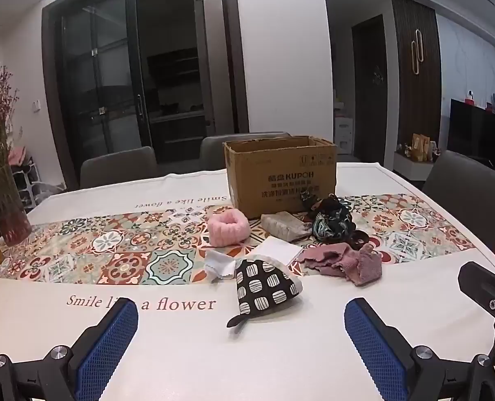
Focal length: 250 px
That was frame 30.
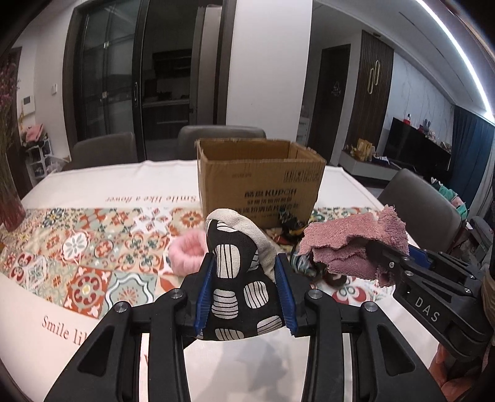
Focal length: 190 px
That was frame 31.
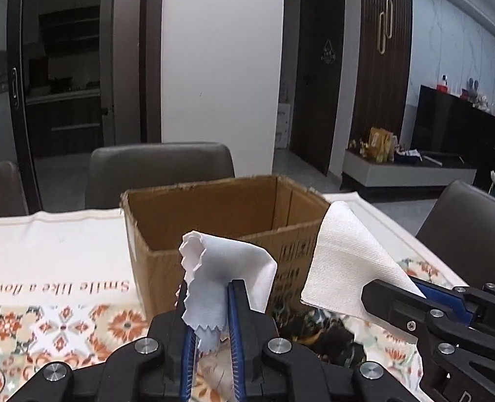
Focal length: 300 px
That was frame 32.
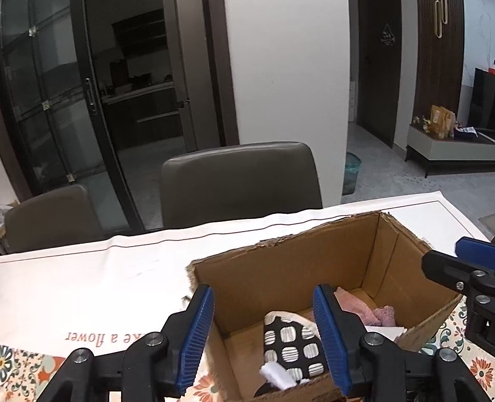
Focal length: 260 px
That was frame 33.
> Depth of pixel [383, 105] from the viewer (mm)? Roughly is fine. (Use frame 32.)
2552 mm
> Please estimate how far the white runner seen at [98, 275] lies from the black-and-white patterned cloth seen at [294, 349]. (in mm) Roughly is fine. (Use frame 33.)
400 mm
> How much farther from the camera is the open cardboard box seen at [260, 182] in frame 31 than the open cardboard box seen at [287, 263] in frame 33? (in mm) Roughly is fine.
42 mm
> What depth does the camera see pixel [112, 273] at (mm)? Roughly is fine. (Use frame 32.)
429 mm
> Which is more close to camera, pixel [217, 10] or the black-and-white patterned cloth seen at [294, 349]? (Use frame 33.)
The black-and-white patterned cloth seen at [294, 349]
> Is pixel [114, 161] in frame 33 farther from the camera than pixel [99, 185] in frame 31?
Yep
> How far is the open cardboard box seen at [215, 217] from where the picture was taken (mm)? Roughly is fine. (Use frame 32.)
425 mm
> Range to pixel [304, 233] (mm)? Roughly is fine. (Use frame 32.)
313 mm
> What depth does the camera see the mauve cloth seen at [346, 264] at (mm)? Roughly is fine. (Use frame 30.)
354 mm
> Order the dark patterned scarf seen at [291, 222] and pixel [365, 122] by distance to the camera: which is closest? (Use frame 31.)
The dark patterned scarf seen at [291, 222]
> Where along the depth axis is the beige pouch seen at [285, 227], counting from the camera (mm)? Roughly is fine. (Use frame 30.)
460 mm
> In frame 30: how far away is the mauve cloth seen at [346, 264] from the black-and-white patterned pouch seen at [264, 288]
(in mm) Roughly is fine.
137 mm
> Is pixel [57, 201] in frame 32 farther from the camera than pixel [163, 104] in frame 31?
Nope
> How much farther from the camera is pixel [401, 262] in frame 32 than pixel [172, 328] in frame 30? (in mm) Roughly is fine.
228 mm
